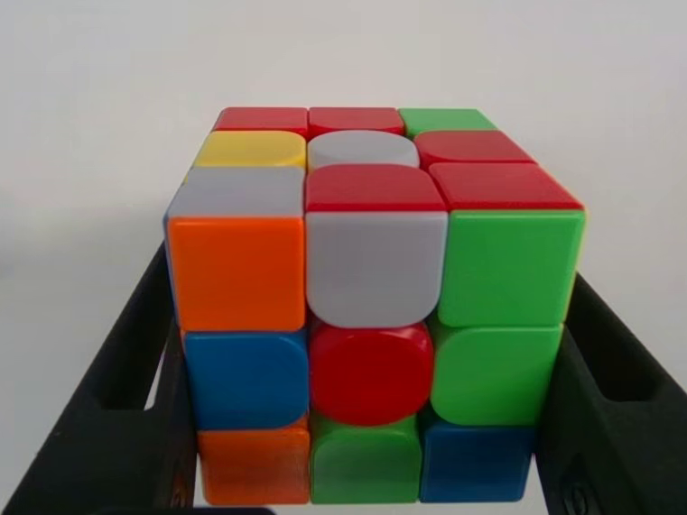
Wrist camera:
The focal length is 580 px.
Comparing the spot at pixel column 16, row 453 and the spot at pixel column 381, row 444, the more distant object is the spot at pixel column 16, row 453.
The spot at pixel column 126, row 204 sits 9.3 in from the camera.
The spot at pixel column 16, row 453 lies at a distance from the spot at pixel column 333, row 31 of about 8.9 in.
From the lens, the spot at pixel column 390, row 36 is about 9.2 in away.
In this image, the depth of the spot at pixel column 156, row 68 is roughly 9.1 in.
